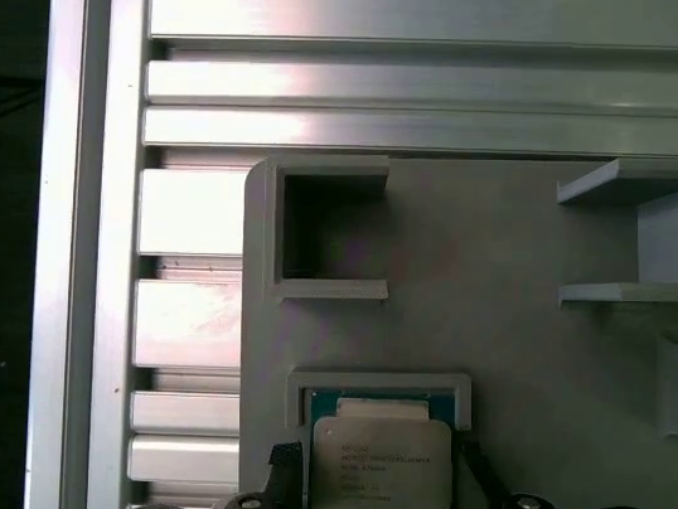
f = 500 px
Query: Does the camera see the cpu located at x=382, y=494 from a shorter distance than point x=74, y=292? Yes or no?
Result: yes
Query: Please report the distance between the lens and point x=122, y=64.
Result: 19 cm
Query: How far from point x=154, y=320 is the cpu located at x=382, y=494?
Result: 10 cm
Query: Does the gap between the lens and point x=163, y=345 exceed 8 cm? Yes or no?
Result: yes
